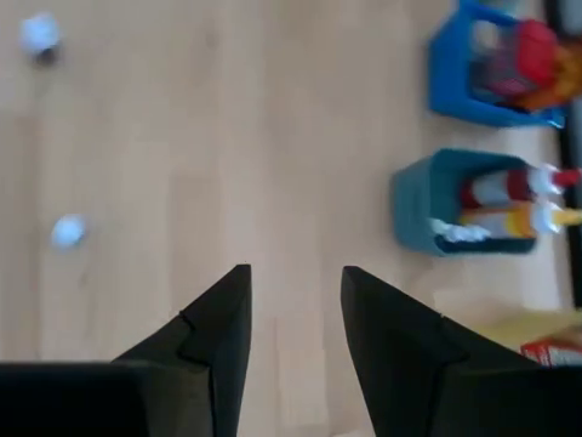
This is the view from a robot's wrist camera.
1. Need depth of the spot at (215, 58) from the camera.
0.353 meters
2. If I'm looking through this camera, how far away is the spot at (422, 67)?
0.465 meters
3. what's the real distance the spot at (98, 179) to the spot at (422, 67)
0.374 meters
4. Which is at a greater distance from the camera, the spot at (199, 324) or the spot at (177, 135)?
the spot at (177, 135)
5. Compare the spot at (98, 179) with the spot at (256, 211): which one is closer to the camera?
the spot at (98, 179)
